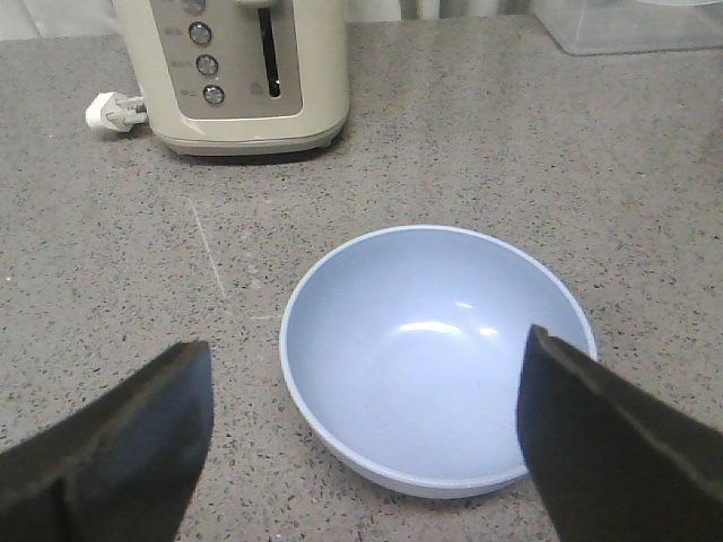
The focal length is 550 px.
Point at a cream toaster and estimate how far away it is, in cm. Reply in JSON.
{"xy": [233, 68], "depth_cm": 36.0}
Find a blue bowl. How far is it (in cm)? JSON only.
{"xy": [435, 355], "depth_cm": 29.1}
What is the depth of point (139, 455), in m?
0.080
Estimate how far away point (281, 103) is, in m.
0.381
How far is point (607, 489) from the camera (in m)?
0.081
